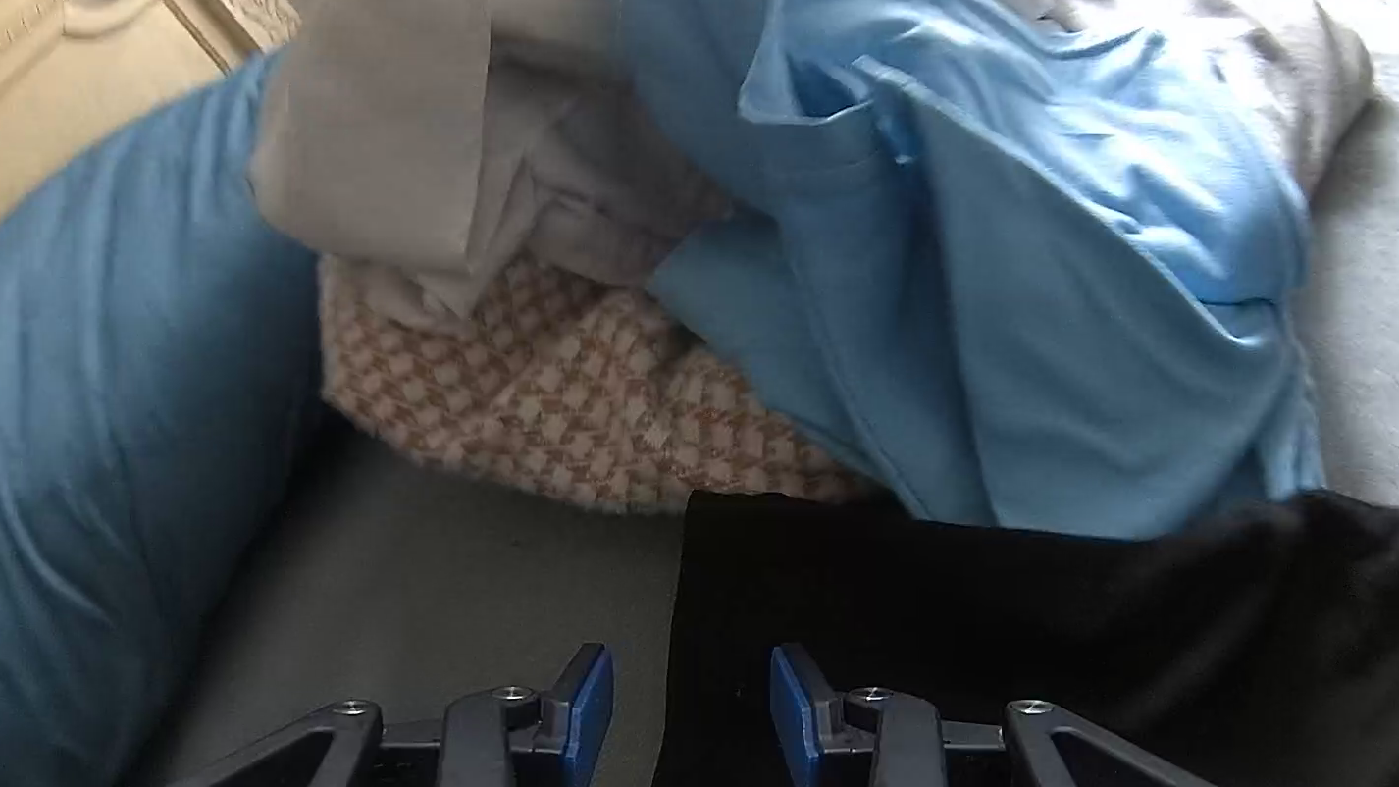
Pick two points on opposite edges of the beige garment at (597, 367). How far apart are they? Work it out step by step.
Actual size ~ 7.3 cm
Edges: (562, 499), (619, 289)
Size in pixels = sqrt((619 - 562)**2 + (499 - 289)**2) = 218 px
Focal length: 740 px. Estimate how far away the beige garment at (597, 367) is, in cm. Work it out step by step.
Distance from the camera = focal length * actual size / size in pixels = 740 * 7.3 / 218 = 24.8 cm
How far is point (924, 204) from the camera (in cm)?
16.0
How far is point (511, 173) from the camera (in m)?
0.226
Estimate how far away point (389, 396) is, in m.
0.245
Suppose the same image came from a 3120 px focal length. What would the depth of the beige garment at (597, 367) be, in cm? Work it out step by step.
Distance from the camera = focal length * actual size / size in pixels = 3120 * 7.3 / 218 = 104.5 cm
